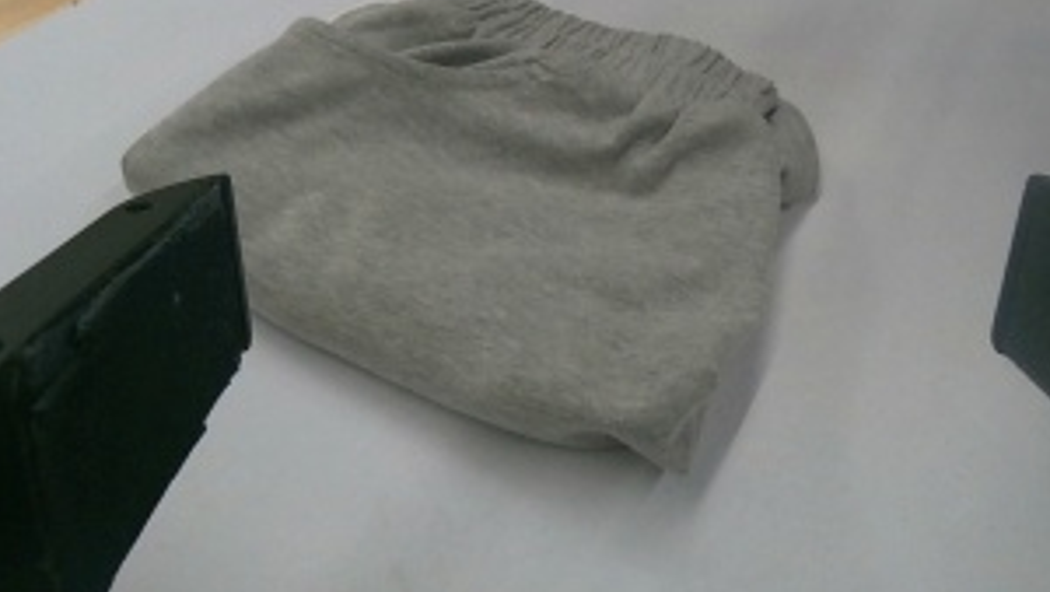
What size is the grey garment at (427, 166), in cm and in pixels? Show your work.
True span ≈ 20.4 cm
Edges: (215, 83), (765, 300)
Span in the image = √((765 − 215)² + (300 − 83)²) = 591 px
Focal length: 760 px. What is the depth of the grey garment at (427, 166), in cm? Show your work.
Depth = focal length × true span / span in the image = 760 × 20.4 / 591 = 26.2 cm
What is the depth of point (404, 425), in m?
0.233
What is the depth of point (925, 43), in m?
0.379
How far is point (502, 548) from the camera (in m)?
0.209
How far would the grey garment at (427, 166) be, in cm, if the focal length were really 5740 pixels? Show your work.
Depth = focal length × true span / span in the image = 5740 × 20.4 / 591 = 198.1 cm
